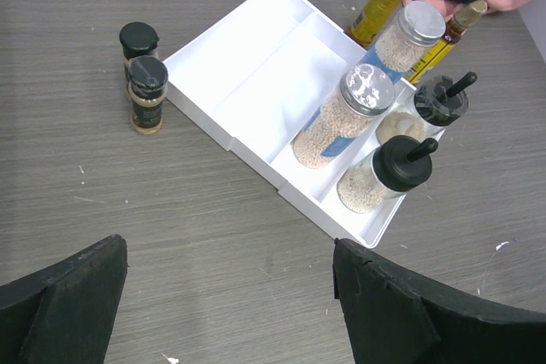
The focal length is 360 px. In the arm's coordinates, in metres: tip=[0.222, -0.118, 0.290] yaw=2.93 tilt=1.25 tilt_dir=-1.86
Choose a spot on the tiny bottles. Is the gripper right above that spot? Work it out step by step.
Tiny bottles: at (148, 94)
Where the gripper would land: (176, 303)
Gap right in the image ≈ -0.048 m
Gap up in the image ≈ 0.203 m
Image right, in the arm's axes = (cos(yaw), sin(yaw)) = (cos(2.93), sin(2.93)) = (-0.978, 0.210)
Image up, in the arm's axes = (-sin(yaw), cos(yaw)) = (-0.210, -0.978)
Move = gap right × image right + gap up × image up = -0.048 × (-0.978, 0.210) + 0.203 × (-0.210, -0.978) = (0.004, -0.209) m
Goal = tip + move = (0.222, -0.118) + (0.004, -0.209) = (0.226, -0.327) m
Distance to move = √(0.004² + (-0.209)²) = 0.209 m
Lined up (within 0.02 m)? 0.209 ≥ 0.02, so no
